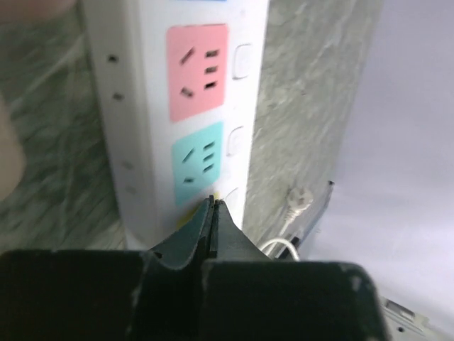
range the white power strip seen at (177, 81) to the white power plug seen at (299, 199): 302 mm
